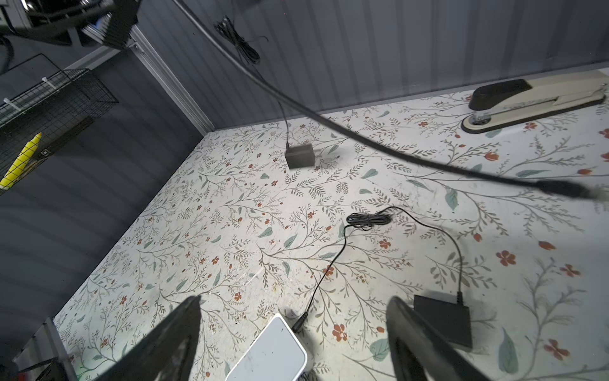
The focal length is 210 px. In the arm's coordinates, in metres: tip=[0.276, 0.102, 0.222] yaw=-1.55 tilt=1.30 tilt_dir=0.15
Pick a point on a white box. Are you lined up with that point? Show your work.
White box: at (270, 352)
Spot straight below the gripper: (372, 373)
Gap right in the picture: about -0.118 m
Gap up in the picture: about 0.023 m
Picture right, in the arm's axes = (cos(yaw), sin(yaw)) = (cos(-1.55), sin(-1.55)) = (0.021, -1.000)
Picture up, in the arm's axes = (-sin(yaw), cos(yaw)) = (1.000, 0.021)
Move = gap right * picture right + gap up * picture up = -0.118 * (0.021, -1.000) + 0.023 * (1.000, 0.021) = (0.021, 0.118) m
Goal = tip + move = (0.276, 0.102) + (0.021, 0.118) = (0.297, 0.220) m
Length of the move = sqrt(0.021^2 + 0.118^2) = 0.120 m
Lined up (within 0.02 m)? 0.120 >= 0.02, so no
